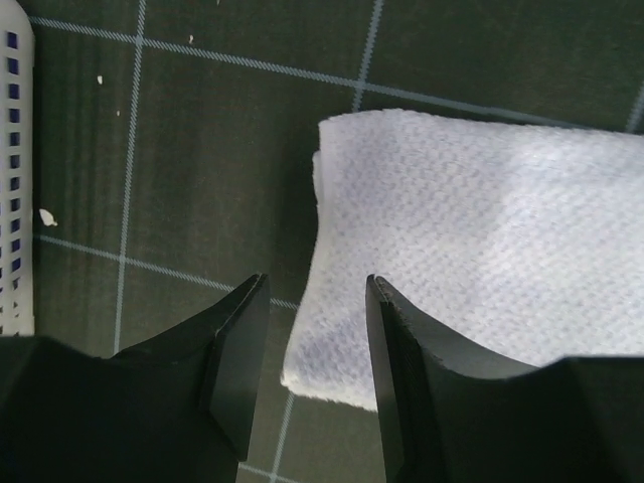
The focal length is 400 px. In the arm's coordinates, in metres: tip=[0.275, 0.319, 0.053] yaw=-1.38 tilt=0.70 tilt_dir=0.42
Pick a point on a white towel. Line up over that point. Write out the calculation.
White towel: at (506, 228)
Where the gripper would land: (325, 274)
Error right in the image ≈ 0.072 m
Error up in the image ≈ 0.022 m
Image right, in the arm's axes = (cos(yaw), sin(yaw)) = (cos(-1.38), sin(-1.38)) = (0.190, -0.982)
Image up, in the arm's axes = (-sin(yaw), cos(yaw)) = (0.982, 0.190)
Move = error right * image right + error up * image up = 0.072 * (0.190, -0.982) + 0.022 * (0.982, 0.190) = (0.035, -0.067) m
Goal = tip + move = (0.275, 0.319) + (0.035, -0.067) = (0.310, 0.252) m
Distance to move = sqrt(0.035^2 + (-0.067)^2) = 0.076 m
Lined up before moving (within 0.02 m)? 0.076 >= 0.02, so no
